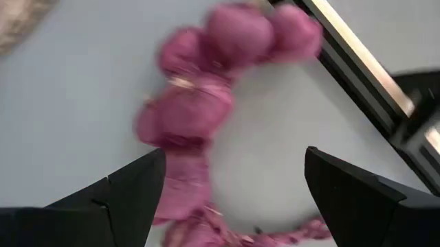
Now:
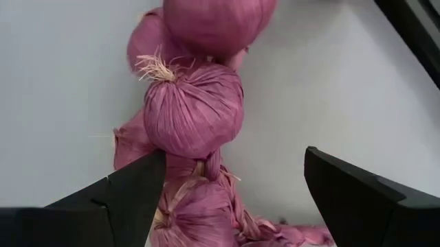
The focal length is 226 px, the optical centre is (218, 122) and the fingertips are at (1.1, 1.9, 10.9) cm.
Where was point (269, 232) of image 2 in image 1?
[249, 244]
